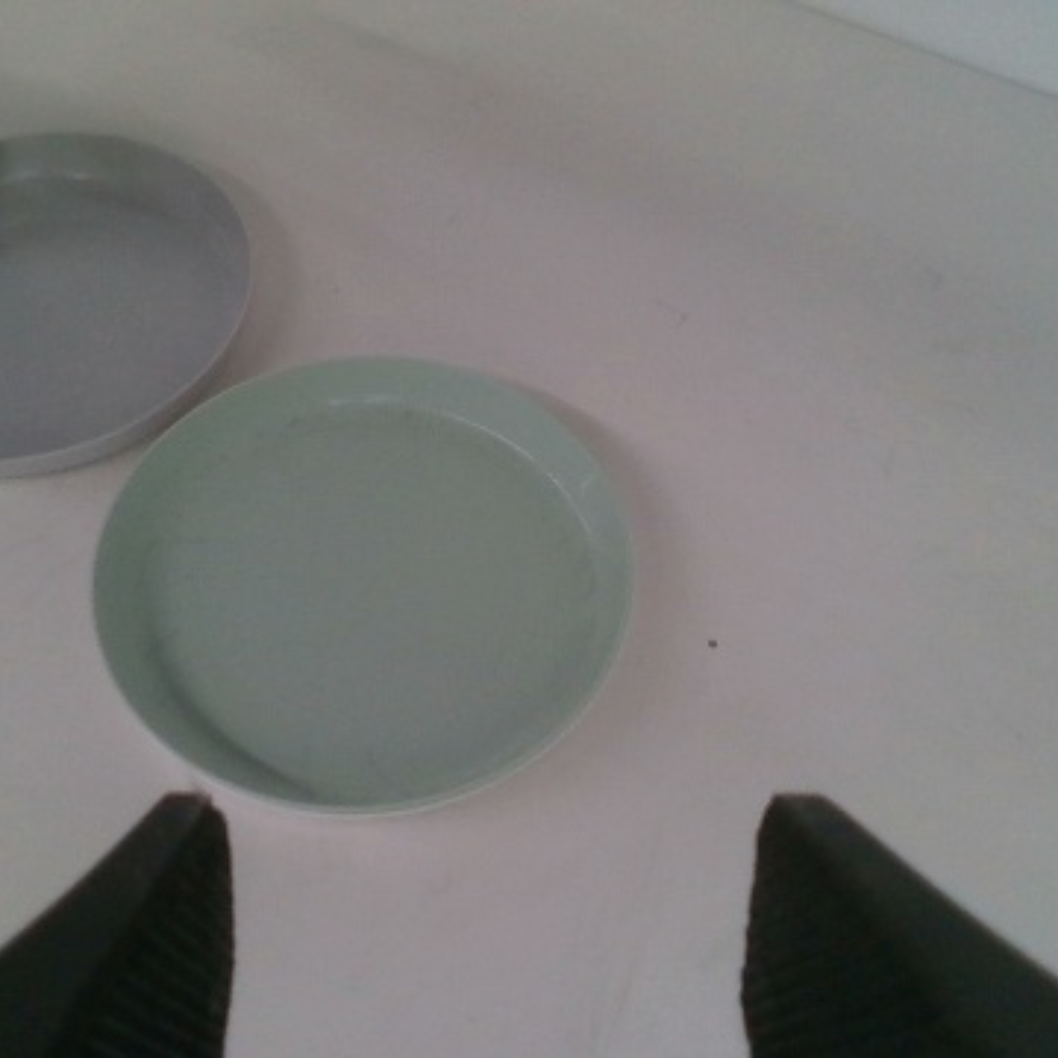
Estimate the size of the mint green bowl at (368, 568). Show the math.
Real size ≈ 18.2 cm
Edges: (95, 586), (630, 586)
Apparent size = 630 - 95 = 535 px
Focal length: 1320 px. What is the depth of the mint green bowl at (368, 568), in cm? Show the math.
Distance from the camera = focal length · real size / apparent size = 1320 · 18.2 / 535 = 44.9 cm
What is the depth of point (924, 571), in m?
0.460
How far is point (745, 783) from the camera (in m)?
0.422
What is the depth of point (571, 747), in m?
0.432
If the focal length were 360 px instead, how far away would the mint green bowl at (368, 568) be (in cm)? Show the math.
Distance from the camera = focal length · real size / apparent size = 360 · 18.2 / 535 = 12.2 cm
